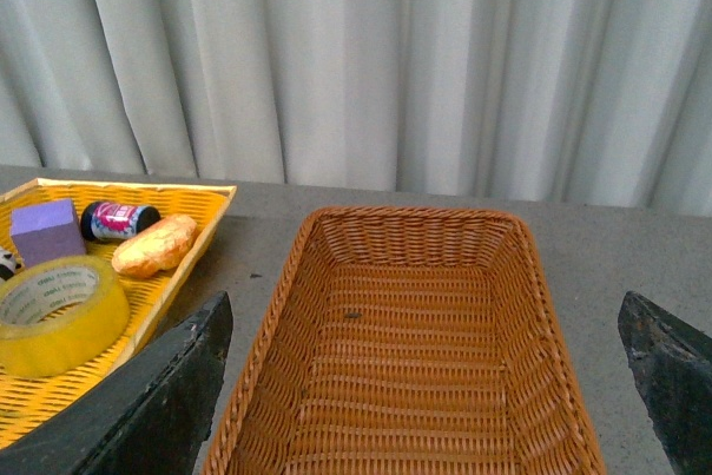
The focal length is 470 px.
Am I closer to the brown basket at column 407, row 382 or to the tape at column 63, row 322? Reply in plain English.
Out of the brown basket at column 407, row 382 and the tape at column 63, row 322, the TCP is closer to the brown basket.
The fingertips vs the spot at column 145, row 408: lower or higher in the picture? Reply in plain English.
The fingertips are higher in the picture.
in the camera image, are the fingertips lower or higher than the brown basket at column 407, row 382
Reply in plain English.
In the camera image, the fingertips appear higher than the brown basket at column 407, row 382.
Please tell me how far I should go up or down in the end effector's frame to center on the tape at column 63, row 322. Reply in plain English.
The up/down move of the end effector in its own frame that lines it up with the tape at column 63, row 322 is 228 mm down.
